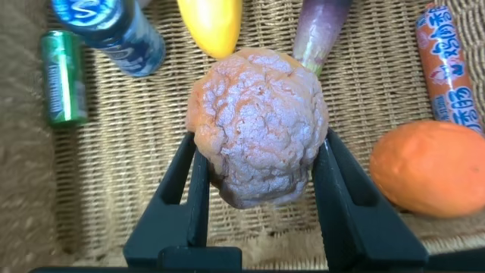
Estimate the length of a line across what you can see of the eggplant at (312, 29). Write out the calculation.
Actual size ≈ 3.5 cm
Endpoints: (298, 25), (337, 37)
Size in pixels = √((337 - 298)² + (37 - 25)²) = 41 px
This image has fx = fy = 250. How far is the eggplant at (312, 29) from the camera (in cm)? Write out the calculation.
Depth = focal length · actual size / size in pixels = 250 · 3.5 / 41 = 21.3 cm
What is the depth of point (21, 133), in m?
0.190
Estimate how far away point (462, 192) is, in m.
0.157
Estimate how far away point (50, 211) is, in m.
0.207
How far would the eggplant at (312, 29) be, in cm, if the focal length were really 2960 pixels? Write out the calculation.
Depth = focal length · actual size / size in pixels = 2960 · 3.5 / 41 = 252.7 cm
